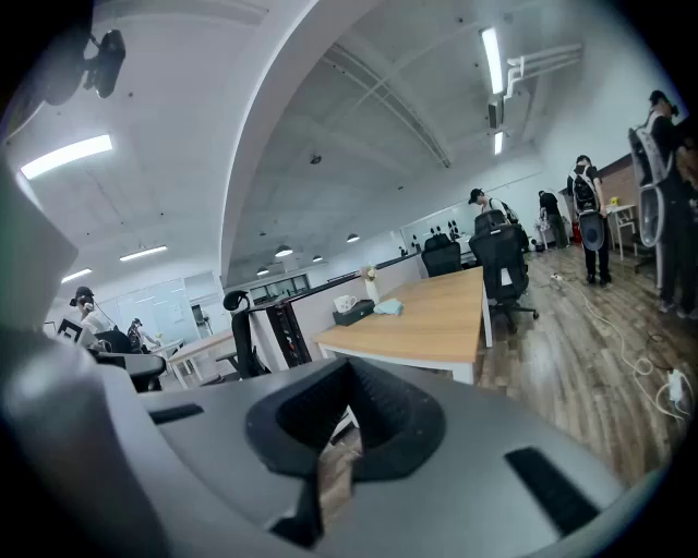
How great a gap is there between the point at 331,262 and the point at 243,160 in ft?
18.281

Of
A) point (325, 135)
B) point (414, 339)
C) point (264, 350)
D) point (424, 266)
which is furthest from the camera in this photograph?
point (325, 135)

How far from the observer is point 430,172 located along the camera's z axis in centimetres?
474.9

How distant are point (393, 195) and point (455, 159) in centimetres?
255.4

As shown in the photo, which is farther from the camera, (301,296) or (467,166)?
(467,166)

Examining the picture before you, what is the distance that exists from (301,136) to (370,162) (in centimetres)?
203.9

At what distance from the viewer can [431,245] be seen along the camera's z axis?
2038mm

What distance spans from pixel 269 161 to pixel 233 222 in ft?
5.570

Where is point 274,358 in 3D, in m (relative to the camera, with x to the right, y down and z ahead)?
(-0.548, 0.615, 1.076)

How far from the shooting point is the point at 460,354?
35.7 centimetres

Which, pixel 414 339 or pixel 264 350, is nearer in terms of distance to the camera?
pixel 414 339

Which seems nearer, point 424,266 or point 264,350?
point 264,350

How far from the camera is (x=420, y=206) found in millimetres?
5332

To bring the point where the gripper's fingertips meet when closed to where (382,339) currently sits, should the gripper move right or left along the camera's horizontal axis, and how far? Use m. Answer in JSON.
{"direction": "right", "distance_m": 0.144}

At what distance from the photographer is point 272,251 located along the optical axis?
594.2cm

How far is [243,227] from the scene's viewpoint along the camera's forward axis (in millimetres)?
4297

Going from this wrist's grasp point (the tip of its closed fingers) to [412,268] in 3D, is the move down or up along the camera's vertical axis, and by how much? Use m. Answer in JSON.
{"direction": "up", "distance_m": 0.129}

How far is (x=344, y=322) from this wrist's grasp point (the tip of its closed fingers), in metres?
0.869

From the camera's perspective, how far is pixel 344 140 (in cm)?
278.4

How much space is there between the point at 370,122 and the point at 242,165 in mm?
2735

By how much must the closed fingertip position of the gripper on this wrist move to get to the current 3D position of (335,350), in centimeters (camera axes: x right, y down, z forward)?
(-6.2, 34.0, 70.0)

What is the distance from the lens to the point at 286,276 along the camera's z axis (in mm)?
6192

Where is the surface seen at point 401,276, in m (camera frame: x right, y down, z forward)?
(0.585, 0.017, 1.760)

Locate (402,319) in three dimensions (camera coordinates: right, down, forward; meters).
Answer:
(0.262, 0.219, 0.759)

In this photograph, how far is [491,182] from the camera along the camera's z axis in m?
3.574

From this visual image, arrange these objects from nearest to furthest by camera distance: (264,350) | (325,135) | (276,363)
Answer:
(276,363) < (264,350) < (325,135)

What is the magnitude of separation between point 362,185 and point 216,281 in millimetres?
5404
